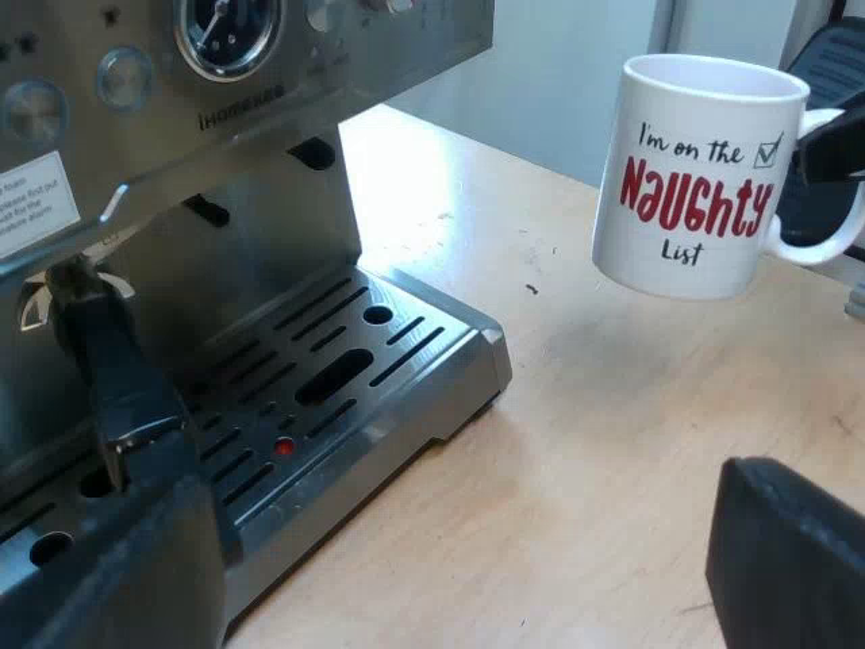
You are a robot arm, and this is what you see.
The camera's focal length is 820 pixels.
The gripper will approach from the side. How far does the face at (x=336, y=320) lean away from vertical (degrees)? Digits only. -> 88
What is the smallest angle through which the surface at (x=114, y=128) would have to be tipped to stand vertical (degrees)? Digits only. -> 0
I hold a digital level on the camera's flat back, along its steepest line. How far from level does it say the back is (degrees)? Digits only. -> 50
